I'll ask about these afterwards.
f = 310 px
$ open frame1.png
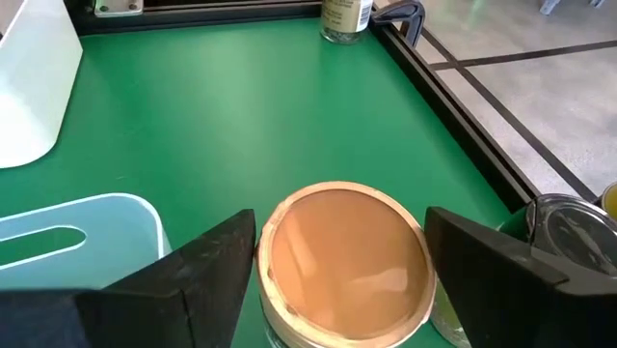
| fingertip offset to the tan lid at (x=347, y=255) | 0.1 inches right, then 0.4 inches down, then 0.1 inches back |
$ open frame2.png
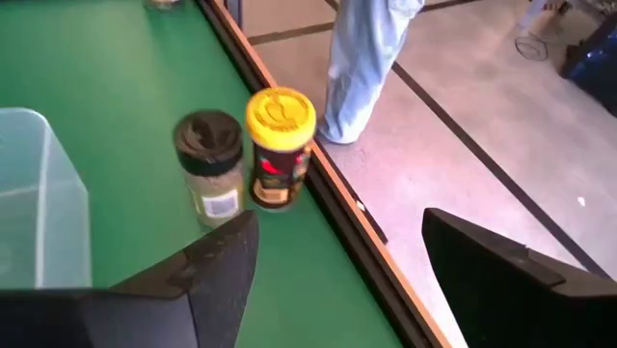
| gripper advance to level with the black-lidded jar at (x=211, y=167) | 3.8 inches |
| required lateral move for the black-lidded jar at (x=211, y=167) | Left |
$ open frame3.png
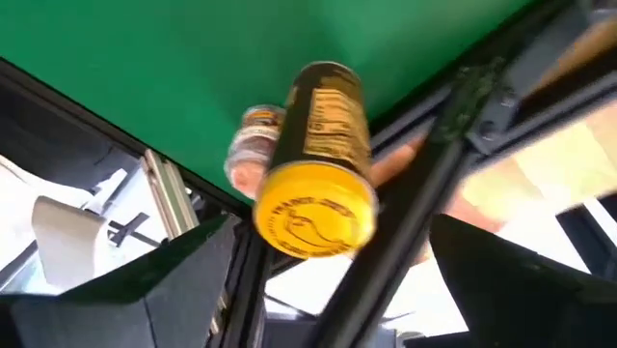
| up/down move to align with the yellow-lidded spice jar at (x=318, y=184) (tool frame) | 0.3 inches up |
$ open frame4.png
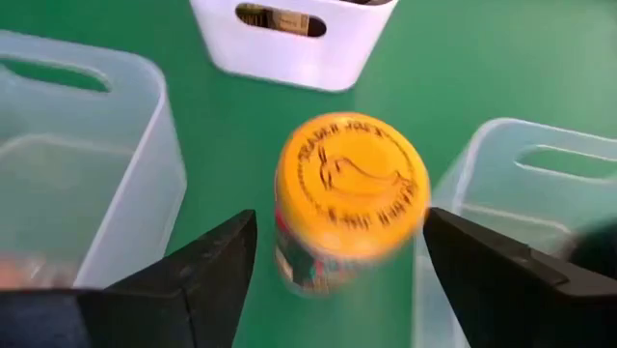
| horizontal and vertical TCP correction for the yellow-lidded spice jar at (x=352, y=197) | 0.1 inches right, then 0.6 inches up |
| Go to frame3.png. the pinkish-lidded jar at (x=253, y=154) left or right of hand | Left |
